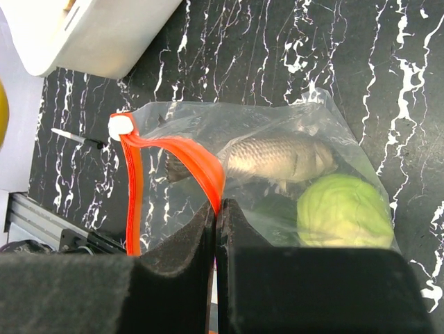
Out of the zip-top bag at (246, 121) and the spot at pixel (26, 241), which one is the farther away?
the spot at pixel (26, 241)

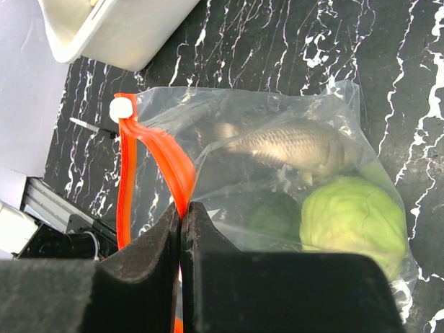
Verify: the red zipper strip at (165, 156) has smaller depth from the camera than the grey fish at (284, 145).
yes

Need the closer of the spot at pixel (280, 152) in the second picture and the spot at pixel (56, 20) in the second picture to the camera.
the spot at pixel (280, 152) in the second picture

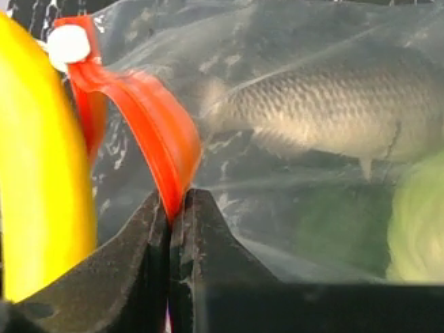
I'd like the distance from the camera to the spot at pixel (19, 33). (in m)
0.210 m

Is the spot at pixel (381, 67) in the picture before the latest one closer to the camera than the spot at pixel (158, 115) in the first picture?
yes

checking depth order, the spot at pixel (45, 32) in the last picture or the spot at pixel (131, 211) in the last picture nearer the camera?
the spot at pixel (131, 211) in the last picture

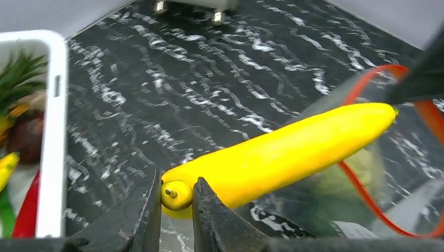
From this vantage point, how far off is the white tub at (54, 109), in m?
0.373 m

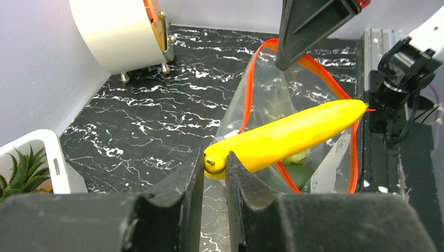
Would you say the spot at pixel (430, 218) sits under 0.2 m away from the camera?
no

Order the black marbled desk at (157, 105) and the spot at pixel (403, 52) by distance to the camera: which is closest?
the spot at pixel (403, 52)

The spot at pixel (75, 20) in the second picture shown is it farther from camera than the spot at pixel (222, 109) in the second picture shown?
yes

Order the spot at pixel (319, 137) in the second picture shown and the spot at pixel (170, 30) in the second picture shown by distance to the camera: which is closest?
the spot at pixel (319, 137) in the second picture shown

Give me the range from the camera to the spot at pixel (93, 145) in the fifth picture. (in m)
0.562 m

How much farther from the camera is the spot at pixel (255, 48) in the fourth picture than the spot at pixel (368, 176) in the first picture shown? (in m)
0.367 m

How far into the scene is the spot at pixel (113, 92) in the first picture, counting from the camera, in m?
0.549 m

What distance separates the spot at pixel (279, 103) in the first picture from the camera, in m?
0.380 m

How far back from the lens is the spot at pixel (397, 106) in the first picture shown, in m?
0.309 m

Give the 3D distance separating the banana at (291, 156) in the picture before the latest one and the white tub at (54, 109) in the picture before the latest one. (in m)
0.303 m

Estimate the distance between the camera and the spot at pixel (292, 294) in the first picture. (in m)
0.032 m

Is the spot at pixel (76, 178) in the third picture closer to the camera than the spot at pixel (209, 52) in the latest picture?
yes

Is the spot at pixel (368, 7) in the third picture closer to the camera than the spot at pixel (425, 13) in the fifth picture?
yes

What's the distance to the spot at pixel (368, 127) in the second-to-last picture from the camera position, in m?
0.209 m

